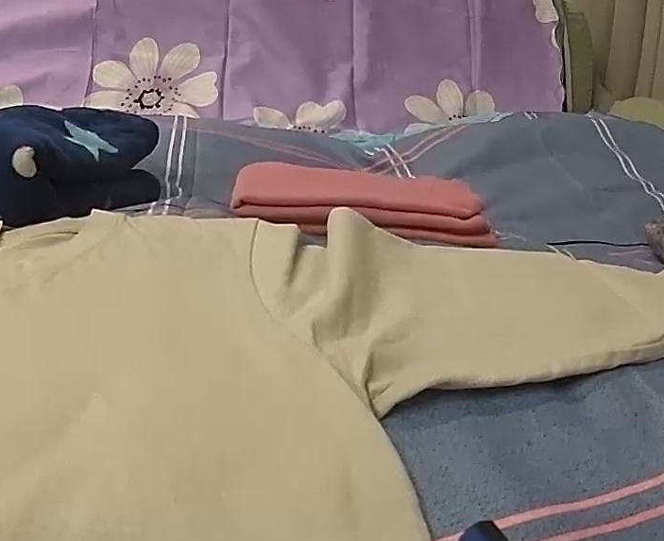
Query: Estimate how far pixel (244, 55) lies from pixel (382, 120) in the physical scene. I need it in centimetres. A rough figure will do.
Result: The vector from pixel (382, 120) to pixel (244, 55) has a length of 28 cm.
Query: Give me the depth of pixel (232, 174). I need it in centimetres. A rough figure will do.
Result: From the viewpoint of this photo, pixel (232, 174) is 68 cm away.
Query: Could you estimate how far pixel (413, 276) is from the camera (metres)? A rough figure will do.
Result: The distance between the lens and pixel (413, 276) is 0.35 m.
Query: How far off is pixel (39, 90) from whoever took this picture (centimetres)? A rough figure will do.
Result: The z-distance from the camera to pixel (39, 90) is 94 cm.
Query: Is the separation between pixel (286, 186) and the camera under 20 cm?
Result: no
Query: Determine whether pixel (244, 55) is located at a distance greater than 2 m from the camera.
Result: no
